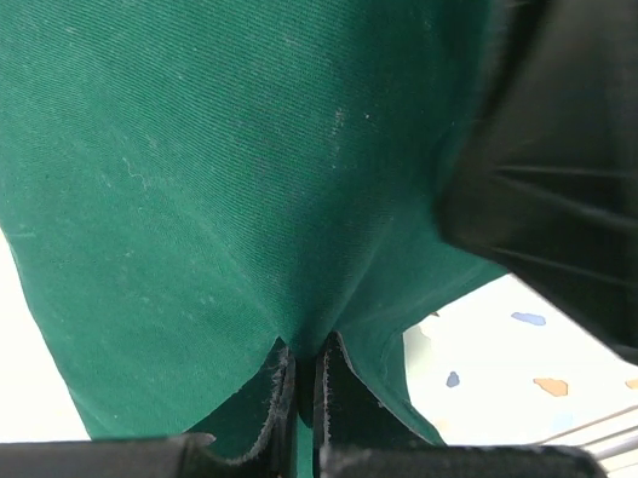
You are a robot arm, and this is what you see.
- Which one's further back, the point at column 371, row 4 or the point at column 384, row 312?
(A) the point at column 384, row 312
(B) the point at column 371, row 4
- (A)
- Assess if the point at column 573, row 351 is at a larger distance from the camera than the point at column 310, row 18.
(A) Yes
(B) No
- (A)
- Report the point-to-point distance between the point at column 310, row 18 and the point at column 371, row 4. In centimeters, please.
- 1.2 cm
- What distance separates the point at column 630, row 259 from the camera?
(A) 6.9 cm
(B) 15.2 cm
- (A)
